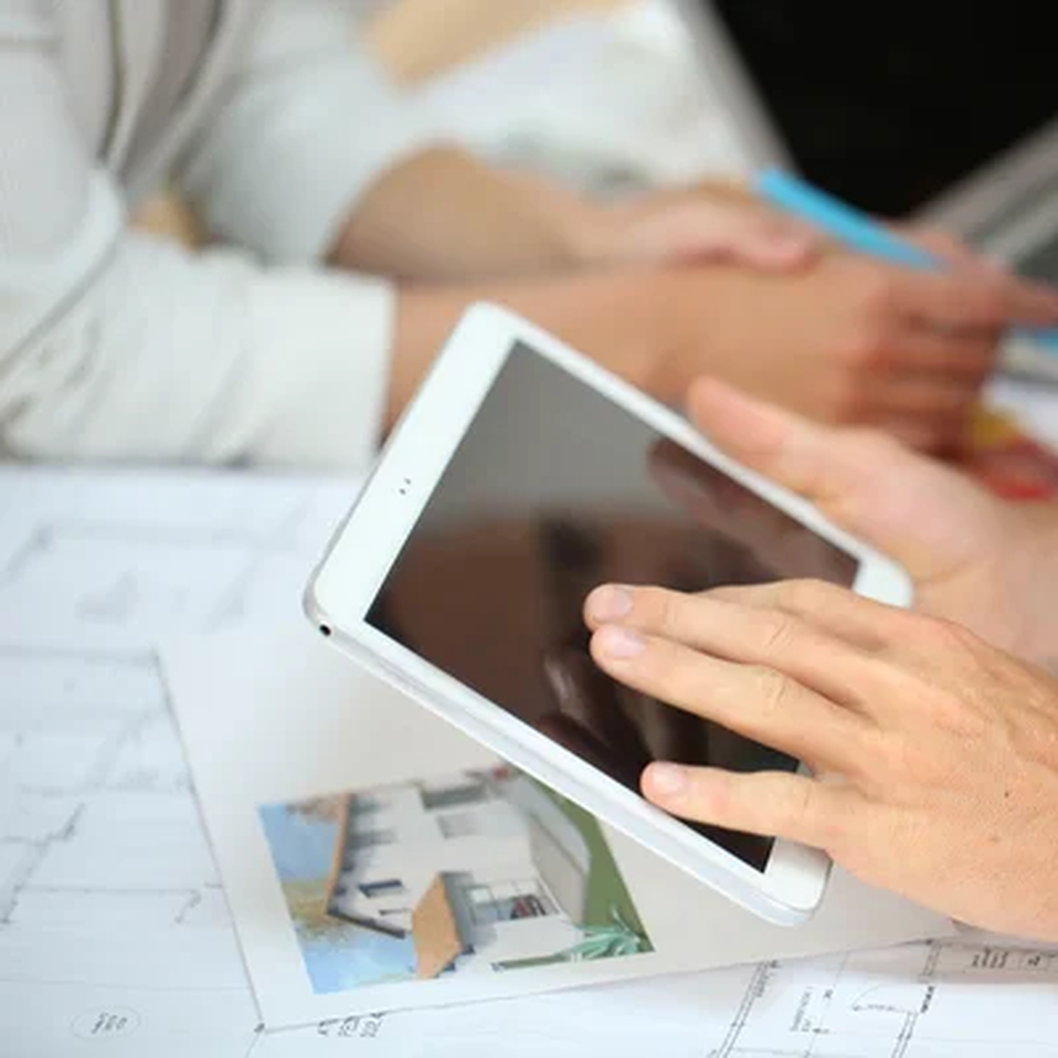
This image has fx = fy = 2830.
The z-distance from the camera to the blue pen is 113.2 centimetres.
From the image, the width of the white tablet seen at (530, 562) is estimated at 11.3 centimetres.
The z-distance from the camera to the white paper document seen at (432, 853) is 83.7 centimetres.
